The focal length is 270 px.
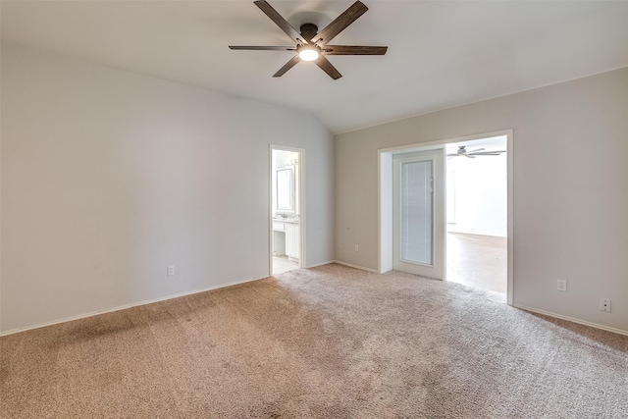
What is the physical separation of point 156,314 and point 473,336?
10.8ft

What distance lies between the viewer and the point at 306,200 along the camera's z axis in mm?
4918

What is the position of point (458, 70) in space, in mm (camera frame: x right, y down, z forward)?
(1635, -1574, 3076)

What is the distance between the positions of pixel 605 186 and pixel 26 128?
18.6 feet

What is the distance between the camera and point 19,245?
105 inches

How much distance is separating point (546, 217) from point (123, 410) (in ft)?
13.4

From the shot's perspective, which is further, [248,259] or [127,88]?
[248,259]

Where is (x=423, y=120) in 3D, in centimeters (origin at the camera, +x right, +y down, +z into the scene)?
(162, -133, 404)

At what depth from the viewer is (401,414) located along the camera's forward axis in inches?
64.3

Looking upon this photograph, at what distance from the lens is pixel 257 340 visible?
8.21 ft

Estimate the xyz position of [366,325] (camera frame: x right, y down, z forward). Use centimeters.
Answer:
(54, 118, 278)

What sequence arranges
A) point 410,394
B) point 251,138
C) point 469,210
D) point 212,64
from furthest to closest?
point 469,210 > point 251,138 > point 212,64 > point 410,394

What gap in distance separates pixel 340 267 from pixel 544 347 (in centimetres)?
306

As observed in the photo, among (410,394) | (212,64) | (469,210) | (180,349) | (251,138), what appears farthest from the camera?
(469,210)

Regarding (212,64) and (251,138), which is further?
(251,138)

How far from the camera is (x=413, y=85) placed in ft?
11.5

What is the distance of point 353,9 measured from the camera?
1767mm

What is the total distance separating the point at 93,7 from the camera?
2137 mm

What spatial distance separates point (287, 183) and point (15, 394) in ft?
16.1

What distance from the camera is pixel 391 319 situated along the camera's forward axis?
2.91 meters

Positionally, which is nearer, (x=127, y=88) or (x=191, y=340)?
(x=191, y=340)

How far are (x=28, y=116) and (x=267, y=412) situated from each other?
3477 mm

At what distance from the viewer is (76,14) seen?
2.22 meters
